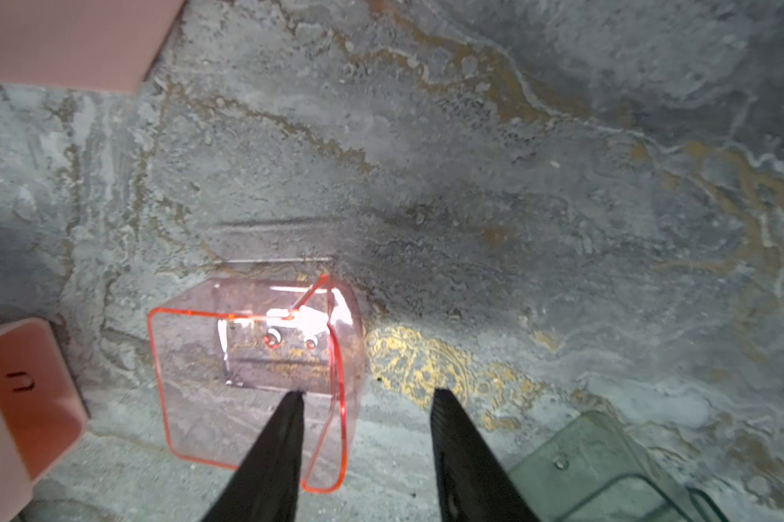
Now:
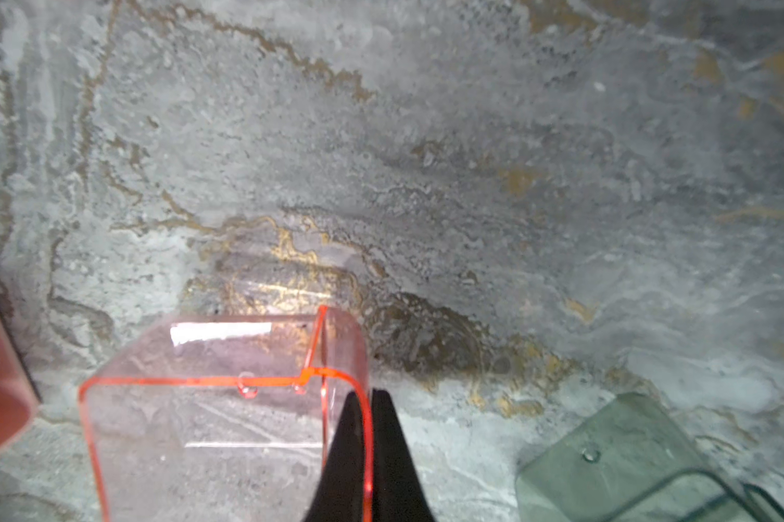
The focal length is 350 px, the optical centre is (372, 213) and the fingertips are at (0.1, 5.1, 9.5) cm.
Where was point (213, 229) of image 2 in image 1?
[243, 272]
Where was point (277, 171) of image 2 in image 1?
[297, 227]
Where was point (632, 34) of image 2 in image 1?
[578, 125]
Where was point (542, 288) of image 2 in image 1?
[515, 323]
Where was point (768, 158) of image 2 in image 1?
[691, 221]
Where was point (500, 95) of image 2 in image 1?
[476, 169]
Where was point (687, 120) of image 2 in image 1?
[625, 191]
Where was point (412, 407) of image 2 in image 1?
[409, 423]
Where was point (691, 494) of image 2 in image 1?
[646, 497]
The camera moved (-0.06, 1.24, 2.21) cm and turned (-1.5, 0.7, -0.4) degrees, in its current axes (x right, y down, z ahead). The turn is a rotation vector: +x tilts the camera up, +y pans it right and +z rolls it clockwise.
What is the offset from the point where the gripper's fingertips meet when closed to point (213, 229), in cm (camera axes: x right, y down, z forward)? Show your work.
Match in image 1: (243, 272)
Lens distortion: small, but non-square pixels can throw off triangulation
Depth ≈ 10.8 cm
Right of the camera = (x − centre x) × depth ÷ focal length = (213 − 372) × 10.8 ÷ 350 = -4.9 cm
Down from the camera = (y − centre y) × depth ÷ focal length = (229 − 213) × 10.8 ÷ 350 = 0.5 cm
Offset = (right, down, depth) − fingertips = (-4.9, 0.5, 10.8) − (0.1, 5.1, 9.5) = (-5.0, -4.6, 1.3) cm
Would the fingertips close on that exact spot? no
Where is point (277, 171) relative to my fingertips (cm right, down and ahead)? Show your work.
Match in image 1: (297, 227)
Lens distortion: small, but non-square pixels can throw off triangulation
Depth ≈ 10.2 cm
Right of the camera = (x − centre x) × depth ÷ focal length = (277 − 372) × 10.2 ÷ 350 = -2.8 cm
Down from the camera = (y − centre y) × depth ÷ focal length = (171 − 213) × 10.2 ÷ 350 = -1.2 cm
Offset = (right, down, depth) − fingertips = (-2.8, -1.2, 10.2) − (0.1, 5.1, 9.5) = (-2.9, -6.3, 0.7) cm
Would the fingertips close on that exact spot? no
